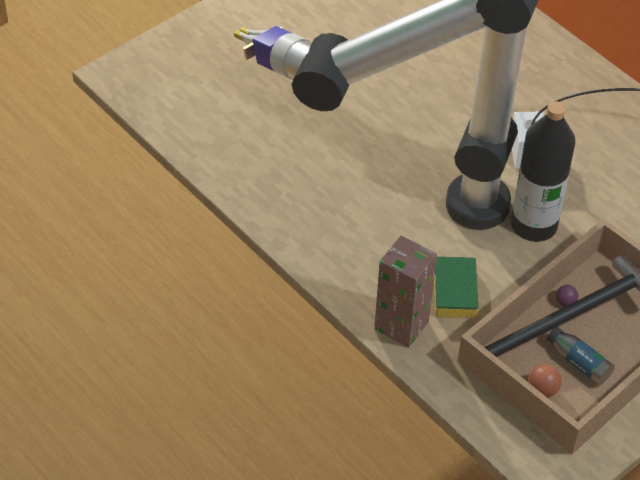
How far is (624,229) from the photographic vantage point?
304.7 centimetres

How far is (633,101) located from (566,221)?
35.2cm

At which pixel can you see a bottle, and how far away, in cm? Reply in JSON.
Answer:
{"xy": [581, 356], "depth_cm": 281.0}

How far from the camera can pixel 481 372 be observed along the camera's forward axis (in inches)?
110.65

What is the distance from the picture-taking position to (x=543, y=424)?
2.75 meters

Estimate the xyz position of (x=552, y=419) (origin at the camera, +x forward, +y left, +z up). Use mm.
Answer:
(2722, -385, -297)

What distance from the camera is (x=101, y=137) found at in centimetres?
443.7

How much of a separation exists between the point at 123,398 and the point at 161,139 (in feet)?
3.12

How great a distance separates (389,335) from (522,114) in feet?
1.78

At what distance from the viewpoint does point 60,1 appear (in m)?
4.77

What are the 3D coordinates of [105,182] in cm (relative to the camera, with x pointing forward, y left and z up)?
(433.6, 56.6, 15.2)

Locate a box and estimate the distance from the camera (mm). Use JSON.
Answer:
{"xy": [404, 291], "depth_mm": 2758}

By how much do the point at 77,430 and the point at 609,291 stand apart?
4.912 ft

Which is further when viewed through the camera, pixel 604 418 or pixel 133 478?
pixel 133 478

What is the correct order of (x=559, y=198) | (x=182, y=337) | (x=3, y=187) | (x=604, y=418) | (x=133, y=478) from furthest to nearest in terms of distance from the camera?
1. (x=3, y=187)
2. (x=182, y=337)
3. (x=133, y=478)
4. (x=559, y=198)
5. (x=604, y=418)

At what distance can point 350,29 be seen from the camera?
336.8cm

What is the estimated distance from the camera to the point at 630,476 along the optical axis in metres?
3.80

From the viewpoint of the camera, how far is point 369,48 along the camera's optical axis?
106.90 inches

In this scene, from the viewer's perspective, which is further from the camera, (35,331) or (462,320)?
(35,331)
